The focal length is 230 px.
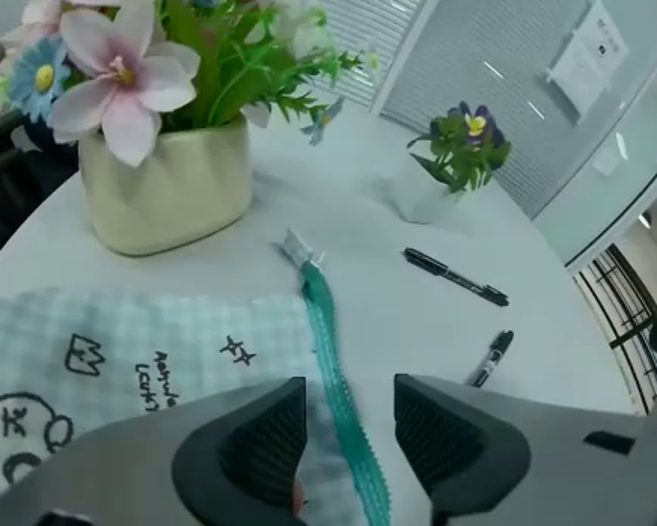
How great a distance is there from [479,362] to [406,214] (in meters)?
0.19

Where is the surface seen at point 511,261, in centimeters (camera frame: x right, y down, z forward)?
(31.7, -0.4, 32.4)

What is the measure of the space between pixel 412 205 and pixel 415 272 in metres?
0.09

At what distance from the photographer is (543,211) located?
0.98 metres

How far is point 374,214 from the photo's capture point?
0.843 feet

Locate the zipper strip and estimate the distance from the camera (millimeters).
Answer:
(339, 385), 117 millimeters

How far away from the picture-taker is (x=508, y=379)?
0.521ft

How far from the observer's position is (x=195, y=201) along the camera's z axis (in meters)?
0.13

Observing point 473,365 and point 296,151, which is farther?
point 296,151

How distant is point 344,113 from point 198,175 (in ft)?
1.90

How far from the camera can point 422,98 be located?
0.68 meters

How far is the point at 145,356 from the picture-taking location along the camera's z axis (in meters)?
0.10

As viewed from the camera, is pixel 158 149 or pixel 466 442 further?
pixel 158 149

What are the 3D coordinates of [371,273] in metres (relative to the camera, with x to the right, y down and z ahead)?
(0.037, 0.009, 0.193)

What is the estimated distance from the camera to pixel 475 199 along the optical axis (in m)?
0.47

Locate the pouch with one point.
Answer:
(94, 370)

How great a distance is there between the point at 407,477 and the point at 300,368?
9.0cm

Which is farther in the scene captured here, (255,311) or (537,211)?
(537,211)

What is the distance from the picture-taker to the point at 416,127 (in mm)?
754
